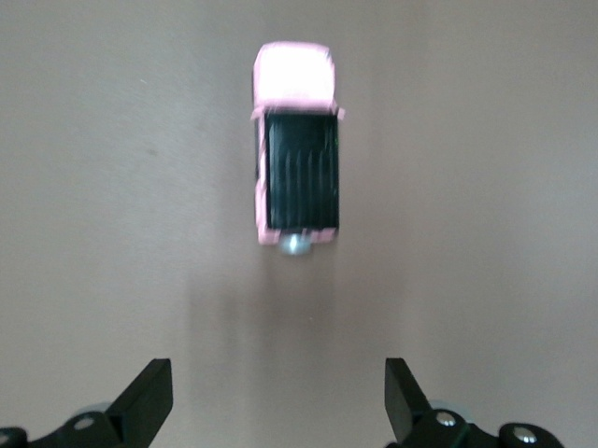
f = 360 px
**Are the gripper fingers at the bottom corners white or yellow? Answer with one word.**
Black

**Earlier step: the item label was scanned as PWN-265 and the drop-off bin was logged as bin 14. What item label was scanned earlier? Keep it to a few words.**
The label was PWN-265

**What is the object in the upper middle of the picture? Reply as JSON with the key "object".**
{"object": "toy vehicle"}

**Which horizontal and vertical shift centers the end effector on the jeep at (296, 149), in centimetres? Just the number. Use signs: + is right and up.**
+0.7, +10.3

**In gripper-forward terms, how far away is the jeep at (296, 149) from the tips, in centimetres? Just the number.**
4.9

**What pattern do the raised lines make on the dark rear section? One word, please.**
Stripes

